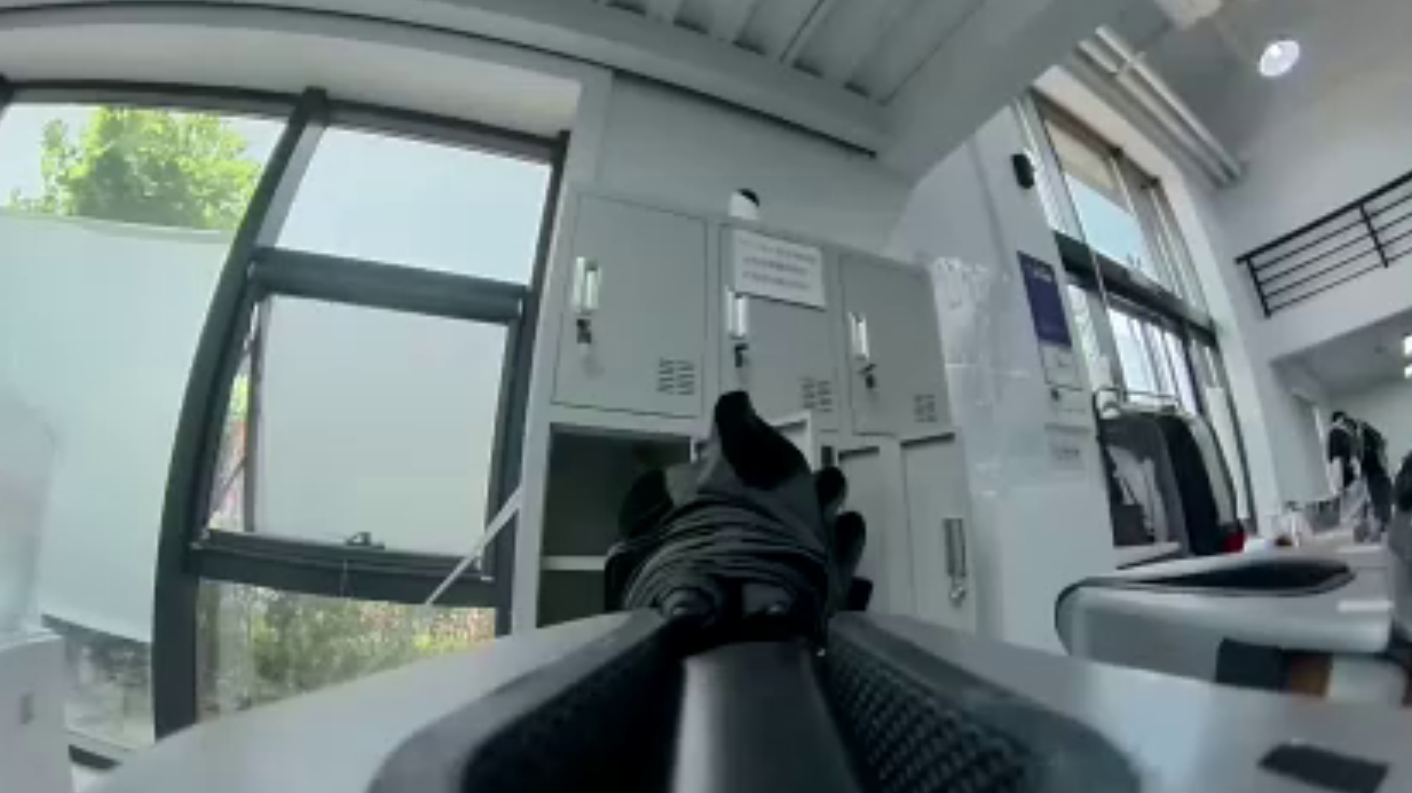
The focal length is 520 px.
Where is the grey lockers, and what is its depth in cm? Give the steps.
Pixel: (671, 348)
Endpoints: (570, 305), (713, 319)
Size in the image = sqrt((713 - 570)^2 + (319 - 305)^2) = 144 px
True size ≈ 25.7 cm
Distance = focal length * true size / size in the image = 520 * 25.7 / 144 = 92.8 cm
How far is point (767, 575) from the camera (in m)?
0.114
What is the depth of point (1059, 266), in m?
2.392
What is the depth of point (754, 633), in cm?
10.7
